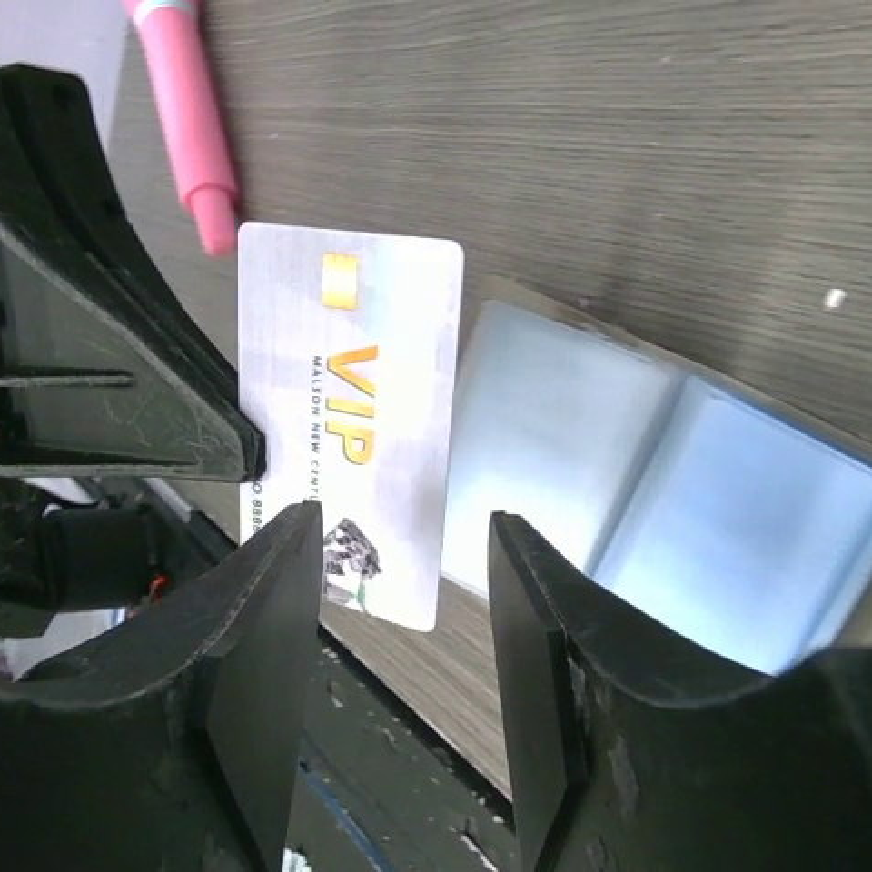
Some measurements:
- The pale credit card at (347, 295): nearer than 1 in to the end effector's fingertips?
[A] Yes [B] No
- B
